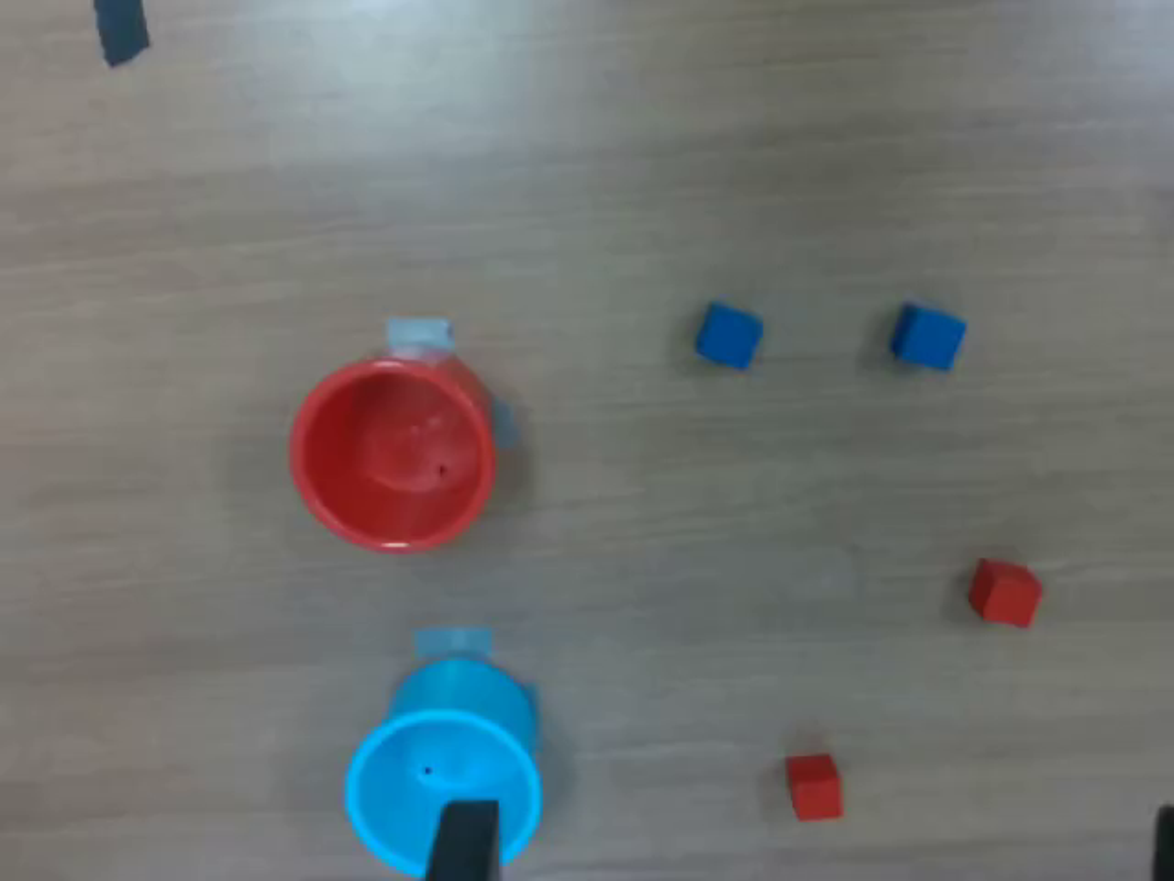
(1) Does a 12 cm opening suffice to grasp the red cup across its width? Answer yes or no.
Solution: Yes.
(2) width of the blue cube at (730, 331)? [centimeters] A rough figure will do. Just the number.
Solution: 3
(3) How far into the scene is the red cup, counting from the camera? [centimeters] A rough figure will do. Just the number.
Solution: 59
